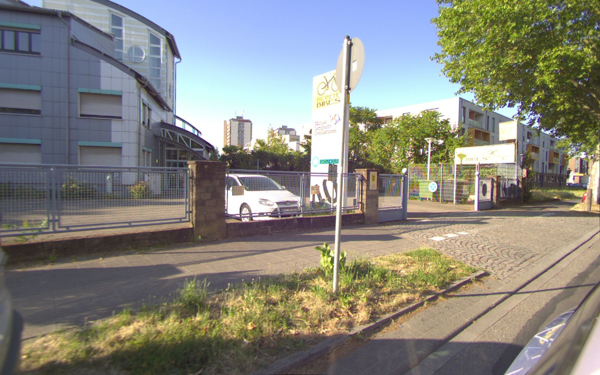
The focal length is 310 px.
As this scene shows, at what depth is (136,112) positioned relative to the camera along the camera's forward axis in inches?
788

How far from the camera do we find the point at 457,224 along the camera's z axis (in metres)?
9.75

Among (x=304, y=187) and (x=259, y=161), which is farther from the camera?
(x=259, y=161)

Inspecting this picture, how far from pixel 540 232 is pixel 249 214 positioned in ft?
26.7

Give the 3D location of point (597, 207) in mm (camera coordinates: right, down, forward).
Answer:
(14804, 1130, 15217)

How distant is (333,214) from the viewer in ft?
30.1

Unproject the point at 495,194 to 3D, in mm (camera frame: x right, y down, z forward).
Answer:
(9933, 489, 15414)

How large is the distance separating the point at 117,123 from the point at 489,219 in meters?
20.5

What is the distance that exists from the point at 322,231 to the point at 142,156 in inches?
730

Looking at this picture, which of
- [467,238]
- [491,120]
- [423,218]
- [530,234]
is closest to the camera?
[467,238]

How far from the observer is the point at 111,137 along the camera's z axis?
19.3 m

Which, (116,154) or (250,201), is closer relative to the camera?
(250,201)

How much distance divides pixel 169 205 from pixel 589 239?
1037 centimetres

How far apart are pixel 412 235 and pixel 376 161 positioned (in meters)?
22.8

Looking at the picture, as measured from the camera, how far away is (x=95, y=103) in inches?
760

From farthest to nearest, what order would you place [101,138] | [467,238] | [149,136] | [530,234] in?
[149,136]
[101,138]
[530,234]
[467,238]

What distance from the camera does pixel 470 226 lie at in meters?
8.89

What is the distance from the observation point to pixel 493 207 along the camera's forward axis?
50.6 feet

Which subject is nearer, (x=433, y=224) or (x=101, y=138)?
(x=433, y=224)

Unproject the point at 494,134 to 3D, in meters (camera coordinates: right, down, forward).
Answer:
(33.39, -8.08, 52.27)

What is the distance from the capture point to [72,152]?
62.0 ft

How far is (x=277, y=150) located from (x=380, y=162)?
2509 centimetres

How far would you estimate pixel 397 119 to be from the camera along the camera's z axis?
26993 millimetres
